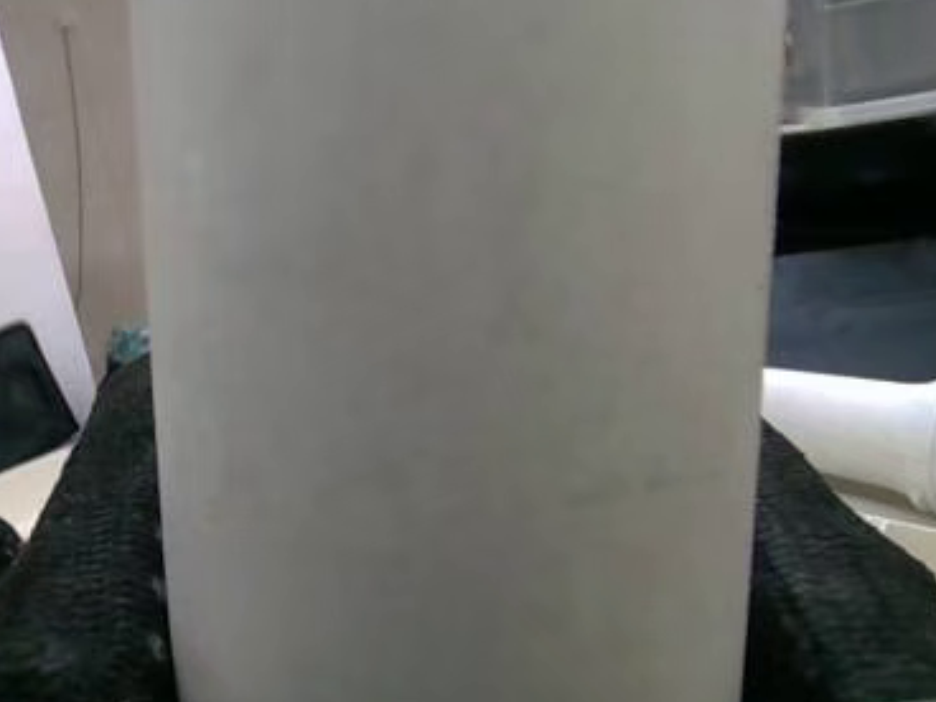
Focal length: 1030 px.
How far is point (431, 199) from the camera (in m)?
0.052
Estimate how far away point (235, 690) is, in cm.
5.7
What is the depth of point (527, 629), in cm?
5.3
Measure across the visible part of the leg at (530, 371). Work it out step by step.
Real size ≈ 3.4 cm
Opposite edges: (156, 371), (761, 371)
Size in the image = 761 - 156 = 605 px
